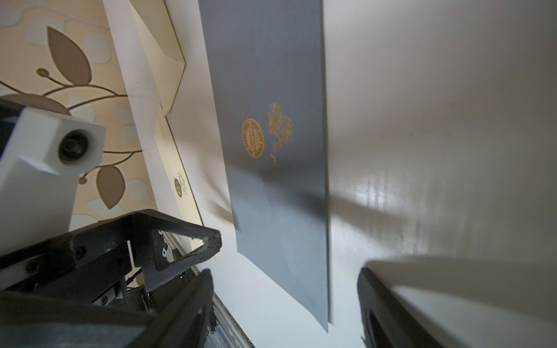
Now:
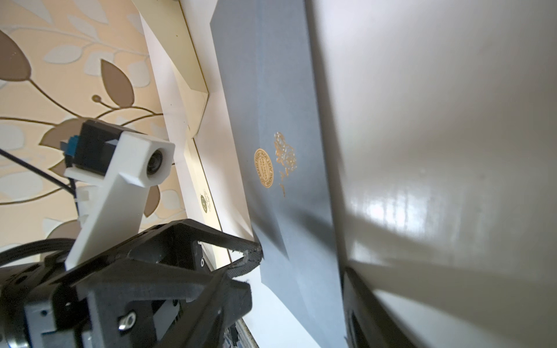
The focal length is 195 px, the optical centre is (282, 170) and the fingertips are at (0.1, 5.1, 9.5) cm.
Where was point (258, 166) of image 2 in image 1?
[245, 137]
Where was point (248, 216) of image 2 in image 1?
[227, 190]
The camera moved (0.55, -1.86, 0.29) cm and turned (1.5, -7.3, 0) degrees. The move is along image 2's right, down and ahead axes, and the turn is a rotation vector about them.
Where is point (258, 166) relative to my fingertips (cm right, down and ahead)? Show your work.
Same point in image 1: (245, 137)
Lens distortion: small
Without the rotation = (245, 137) rotated by (-1.5, 7.3, 0) degrees = (270, 143)
Shift in y = 143 - 166 = -23 px
Pixels from centre = 143 - 170 = -27 px
Depth = (focal length * move down - pixels from centre * move ahead) / shift = (195 * (-1.86) - (-27) * 0.29) / (-23) = (-362.7 - (-7.83)) / (-23) = -354.87 / (-23) = 15.4 cm
Right of the camera = (x - centre x) * depth / focal length = (258 - 282) * 15.4 / 195 = -1.9 cm
Down from the camera = (y - centre y) * depth / focal length = (166 - 170) * 15.4 / 195 = -0.3 cm
From the fingertips = (right, down, depth) - fingertips = (-1.9, -0.3, 15.4) - (0.1, 5.1, 9.5) = (-2.0, -5.4, 5.9) cm
Between the fingers? no
